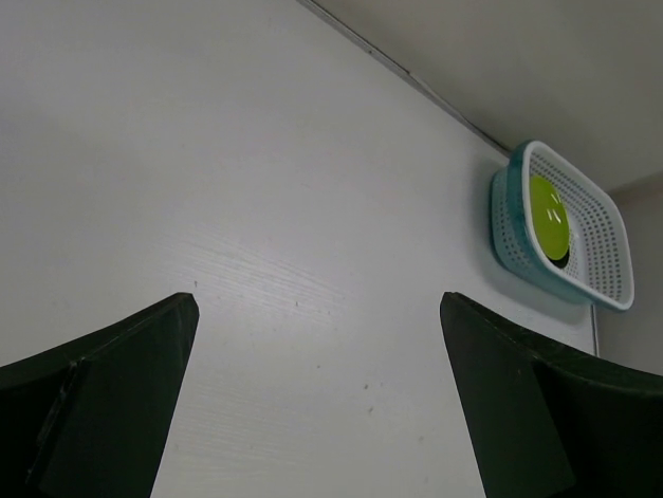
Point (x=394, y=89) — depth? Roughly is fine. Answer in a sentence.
The depth is 65 cm.

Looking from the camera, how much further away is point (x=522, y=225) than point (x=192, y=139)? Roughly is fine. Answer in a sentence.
Depth difference is 19 cm.

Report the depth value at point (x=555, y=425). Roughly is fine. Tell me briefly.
About 7 cm from the camera.

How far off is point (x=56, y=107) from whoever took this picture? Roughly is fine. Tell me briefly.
Looks like 37 cm.

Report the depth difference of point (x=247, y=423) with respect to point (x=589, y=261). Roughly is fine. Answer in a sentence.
I'd say -45 cm.

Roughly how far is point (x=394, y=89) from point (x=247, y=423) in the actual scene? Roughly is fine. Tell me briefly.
About 53 cm, straight-line.

